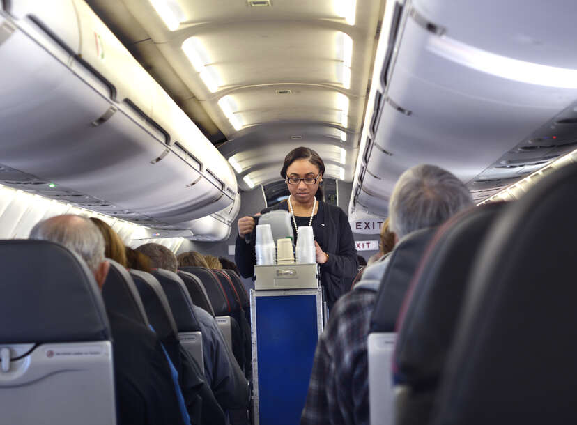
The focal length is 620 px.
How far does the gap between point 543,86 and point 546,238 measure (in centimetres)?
405

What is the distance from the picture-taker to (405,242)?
1421 mm

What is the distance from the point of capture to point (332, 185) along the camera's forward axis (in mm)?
20406

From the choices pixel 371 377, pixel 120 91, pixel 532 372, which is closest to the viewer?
pixel 532 372

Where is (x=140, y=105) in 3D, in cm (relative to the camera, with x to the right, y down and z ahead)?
(-145, -105, 609)

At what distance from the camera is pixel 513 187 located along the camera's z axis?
10.6 metres

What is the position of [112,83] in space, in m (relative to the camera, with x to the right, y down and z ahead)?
(-1.47, -1.08, 5.18)

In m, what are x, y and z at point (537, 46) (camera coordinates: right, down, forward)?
(1.54, -1.03, 3.84)

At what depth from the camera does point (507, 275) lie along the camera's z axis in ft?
2.55

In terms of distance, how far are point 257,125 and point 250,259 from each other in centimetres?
870

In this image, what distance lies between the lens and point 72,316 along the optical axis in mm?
1824

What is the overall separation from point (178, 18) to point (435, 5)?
161 inches

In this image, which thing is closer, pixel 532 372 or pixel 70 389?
pixel 532 372

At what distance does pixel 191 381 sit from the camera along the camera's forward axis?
9.62ft

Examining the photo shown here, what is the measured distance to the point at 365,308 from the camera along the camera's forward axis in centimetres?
176

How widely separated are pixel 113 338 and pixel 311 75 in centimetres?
795

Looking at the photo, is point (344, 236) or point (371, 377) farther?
point (344, 236)

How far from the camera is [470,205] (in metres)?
1.66

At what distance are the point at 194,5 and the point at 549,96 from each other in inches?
147

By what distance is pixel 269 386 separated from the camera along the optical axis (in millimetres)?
4008

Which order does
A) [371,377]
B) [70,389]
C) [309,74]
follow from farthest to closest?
1. [309,74]
2. [70,389]
3. [371,377]

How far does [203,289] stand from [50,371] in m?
2.55

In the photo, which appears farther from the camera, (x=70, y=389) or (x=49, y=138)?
(x=49, y=138)
